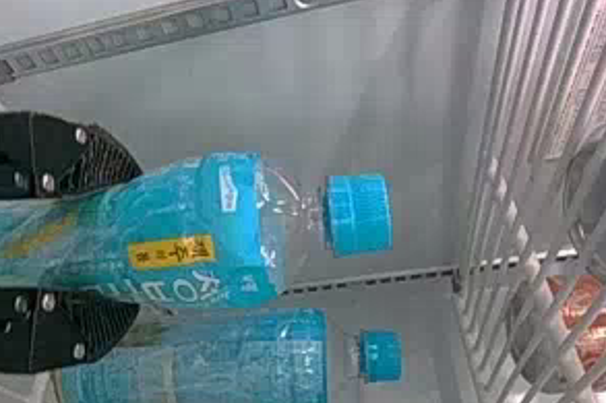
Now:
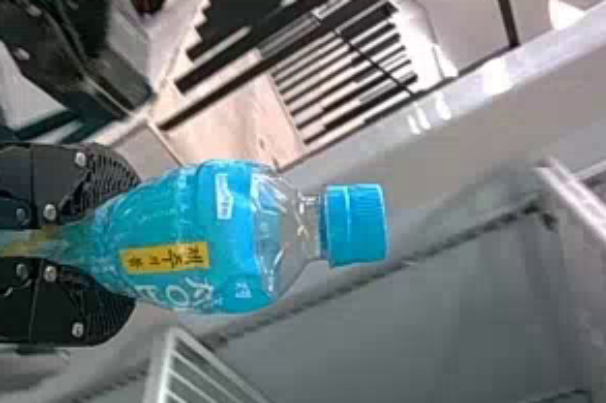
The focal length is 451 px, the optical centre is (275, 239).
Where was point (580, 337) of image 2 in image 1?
[478, 195]
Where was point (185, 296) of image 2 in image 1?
moved
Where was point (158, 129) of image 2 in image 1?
out of view
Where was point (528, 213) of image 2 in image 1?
out of view
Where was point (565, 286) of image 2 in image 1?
[489, 113]
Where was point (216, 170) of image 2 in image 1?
moved
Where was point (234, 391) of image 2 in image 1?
hidden
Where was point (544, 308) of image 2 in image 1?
[452, 148]
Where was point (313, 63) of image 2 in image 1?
out of view
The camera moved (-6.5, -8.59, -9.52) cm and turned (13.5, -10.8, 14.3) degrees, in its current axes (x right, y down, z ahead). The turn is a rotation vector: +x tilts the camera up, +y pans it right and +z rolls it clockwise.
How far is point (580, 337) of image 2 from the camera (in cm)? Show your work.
In image 1: (478, 195)
Lens distortion: small
Without the rotation = (478, 195) rotated by (-13.5, 10.8, -14.3) degrees = (582, 237)
Shift in y = 237 − 337 = -100 px
Pixels from centre = 237 − 239 = -2 px
Depth = (focal length × move down − pixels from centre × move ahead) ÷ shift = (451 × (-8.59) − (-2) × (-9.52)) ÷ (-100) = (-3874.09 − 19.04) ÷ (-100) = -3893.13 ÷ (-100) = 38.9 cm
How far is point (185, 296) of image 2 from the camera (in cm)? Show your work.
In image 1: it moved, so can't triangulate
Estimated depth ≈ 13.7 cm
